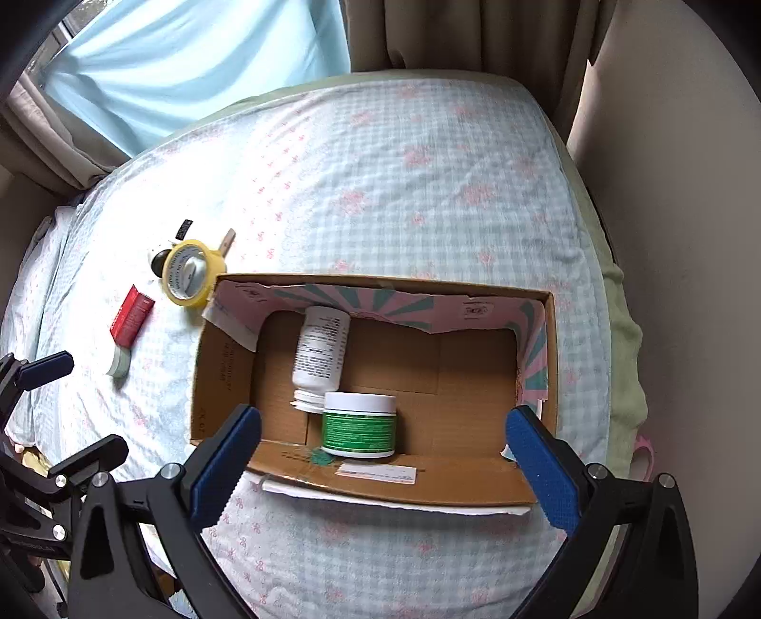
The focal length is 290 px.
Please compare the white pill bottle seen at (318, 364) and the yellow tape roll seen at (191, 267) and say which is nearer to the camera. The white pill bottle.
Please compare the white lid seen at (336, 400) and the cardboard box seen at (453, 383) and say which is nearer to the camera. The white lid.
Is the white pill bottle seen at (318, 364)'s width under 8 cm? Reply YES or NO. YES.
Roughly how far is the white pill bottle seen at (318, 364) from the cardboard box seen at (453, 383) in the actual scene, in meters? 0.138 m.
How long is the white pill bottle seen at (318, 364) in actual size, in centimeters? 10.7 cm.
